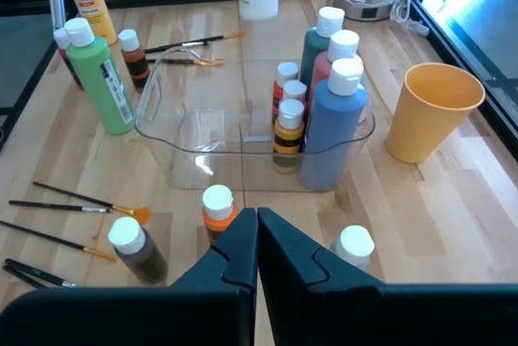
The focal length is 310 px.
A grasp on the dark bottle at (136, 250) requires a jaw opening of about 0.031 metres.
The blue bottle at (341, 95) is approximately 0.043 metres in width.
From the dark bottle at (136, 250) to the white bottle at (352, 246) it is 0.180 metres.
Edge to edge, the orange cup spans 0.078 metres.
